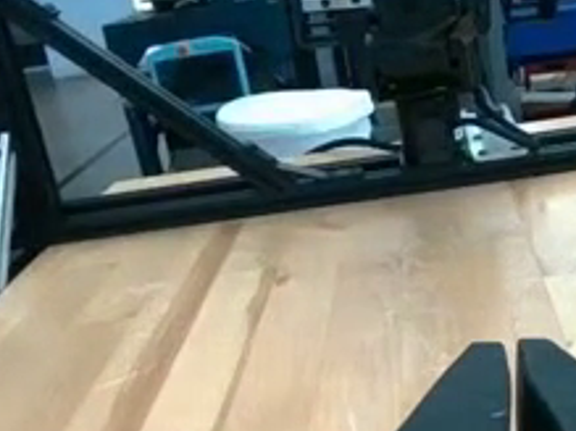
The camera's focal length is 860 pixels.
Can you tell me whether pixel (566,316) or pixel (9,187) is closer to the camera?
Pixel (566,316)

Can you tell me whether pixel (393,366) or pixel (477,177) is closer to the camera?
Pixel (393,366)

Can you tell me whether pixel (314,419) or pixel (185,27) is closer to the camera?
Pixel (314,419)

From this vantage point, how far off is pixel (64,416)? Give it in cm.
50.0 cm

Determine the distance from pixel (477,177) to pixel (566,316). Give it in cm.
27.6 cm

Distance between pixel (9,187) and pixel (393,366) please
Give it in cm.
43.0 cm

